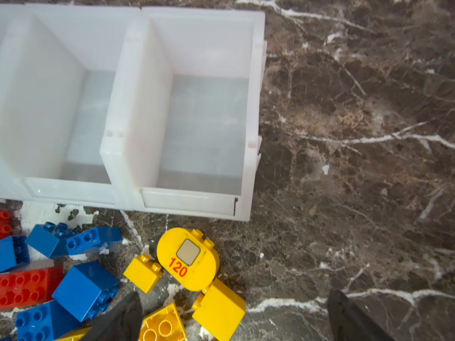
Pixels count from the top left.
If you pull the blue lego at pixel [84, 293] toward the centre of the photo, on which side of it are you, left or right? Format: JSON
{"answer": "right"}
To close the sideways distance to the blue lego at pixel [84, 293], should the arm shift left or right as seen by the wrist camera? Format: JSON
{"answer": "left"}
Would a block dropped immediately to the image-left of the blue brick at pixel [43, 323] crowd the space between the blue brick at pixel [43, 323] and the yellow brick at pixel [144, 271]? Format: JSON
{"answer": "no"}
In a mirror-image copy of this photo, is the blue brick at pixel [43, 323] to the right or left of the yellow brick at pixel [144, 271]? Format: JSON
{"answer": "right"}
